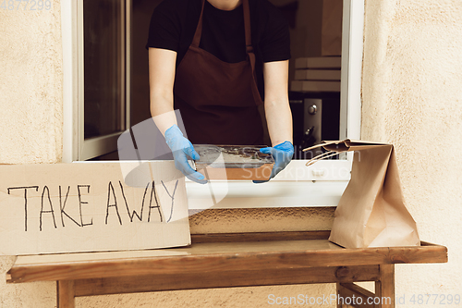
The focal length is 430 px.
Less than 0.84 m from the camera: is that where the brown paper bag is? (Y/N)
N
From the camera's point of view, how much farther is the surface at (187, 11) than the blue latex glove near (183, 154), in meters? Digits only.
0.50
Range to the bench plank near (224, 279), in meters? Digits only.
1.28
Which one is deeper in the image, the surface at (81, 178) or the surface at (449, 201)?
surface at (449, 201)
Say the depth of the surface at (142, 170). Measure in meters. Digits only.
1.25
How far does the surface at (187, 11) sit from the surface at (449, 201), in meters? Digits only.
1.24
